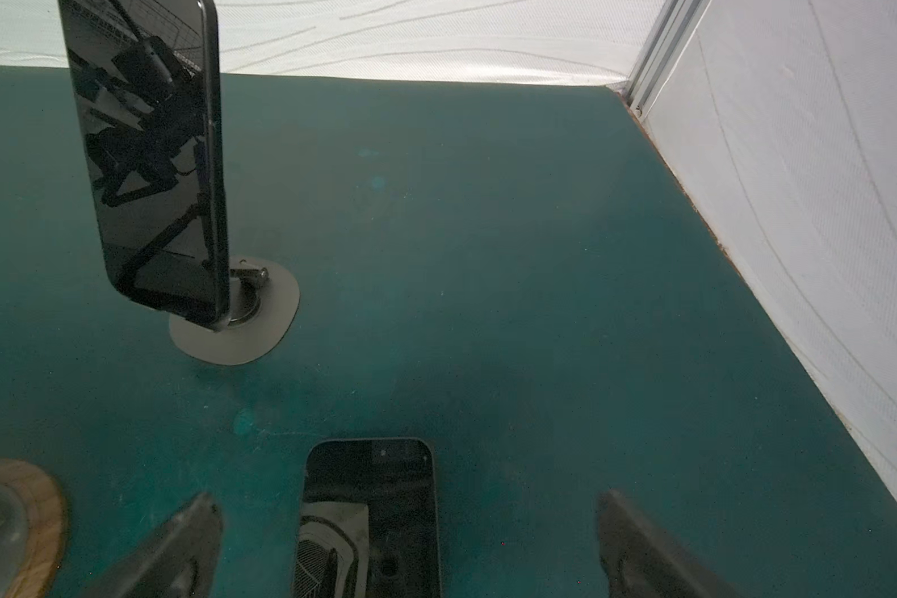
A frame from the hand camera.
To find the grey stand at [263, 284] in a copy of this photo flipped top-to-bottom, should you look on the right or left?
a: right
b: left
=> b
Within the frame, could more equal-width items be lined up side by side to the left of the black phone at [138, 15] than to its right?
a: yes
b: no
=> b
